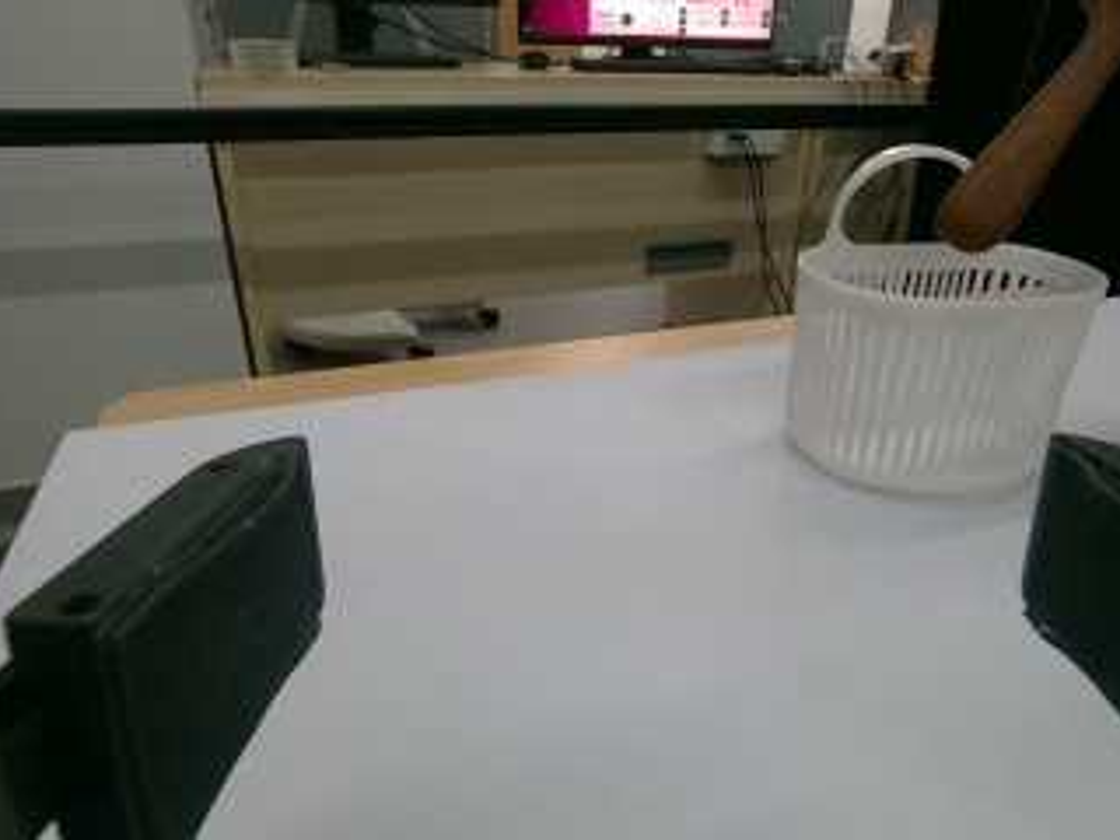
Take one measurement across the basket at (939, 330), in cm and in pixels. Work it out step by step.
Real size ≈ 12.2 cm
Edge pixels: (799, 278), (1068, 377)
Size in the image = √((1068 - 799)² + (377 - 278)²) = 287 px
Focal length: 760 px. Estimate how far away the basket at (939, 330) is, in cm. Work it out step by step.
Distance from the camera = focal length × real size / size in the image = 760 × 12.2 / 287 = 32.3 cm
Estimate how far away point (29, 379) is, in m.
1.24
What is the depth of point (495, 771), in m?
0.21
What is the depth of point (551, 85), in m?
1.34
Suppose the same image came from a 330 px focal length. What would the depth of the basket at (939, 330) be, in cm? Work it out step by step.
Distance from the camera = focal length × real size / size in the image = 330 × 12.2 / 287 = 14.0 cm
